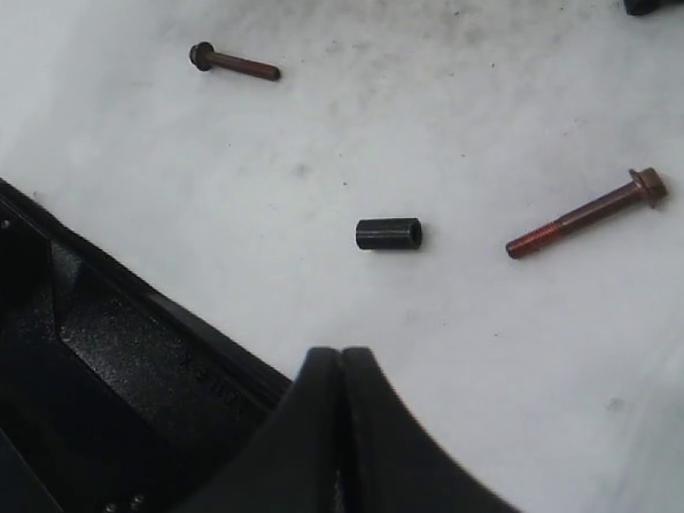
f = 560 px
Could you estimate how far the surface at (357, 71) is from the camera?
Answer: 34.3 cm
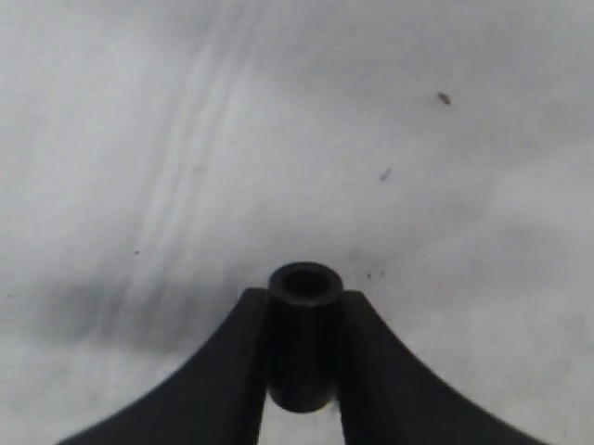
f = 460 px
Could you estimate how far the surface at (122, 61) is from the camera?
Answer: 13.1 cm
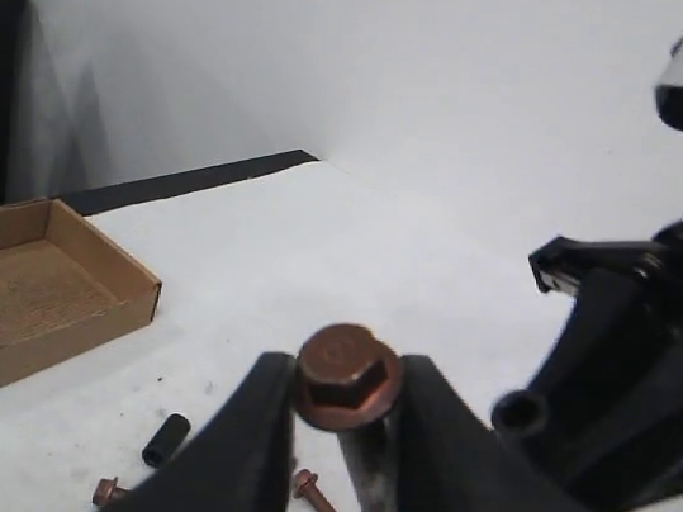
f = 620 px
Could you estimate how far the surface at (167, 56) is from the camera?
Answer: 109.0 cm
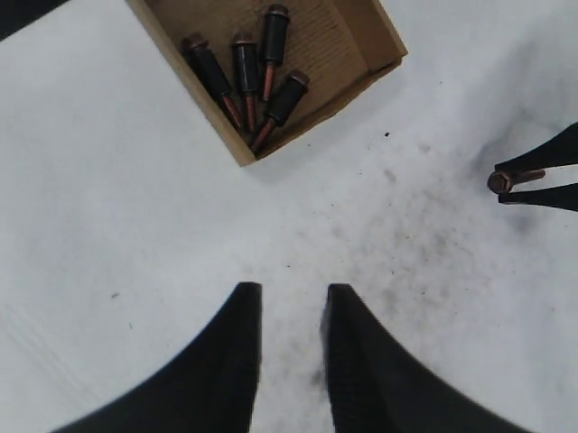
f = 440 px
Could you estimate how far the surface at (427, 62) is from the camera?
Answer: 41.0 cm
